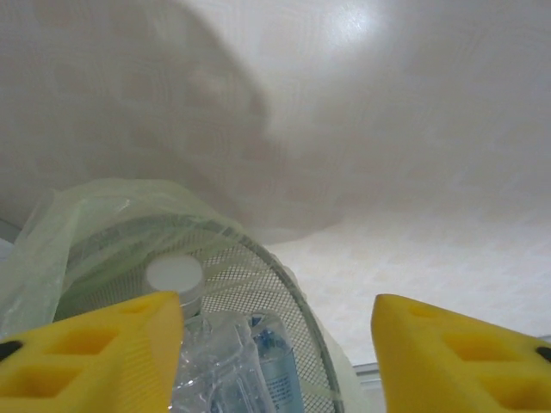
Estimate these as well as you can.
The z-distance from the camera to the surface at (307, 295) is 48.3 cm.
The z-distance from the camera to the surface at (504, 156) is 26.9 cm.
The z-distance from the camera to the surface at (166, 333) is 8.5 cm.
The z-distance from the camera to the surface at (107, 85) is 24.4 cm.
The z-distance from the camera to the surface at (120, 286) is 20.5 cm.
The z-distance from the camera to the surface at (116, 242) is 16.8 cm.
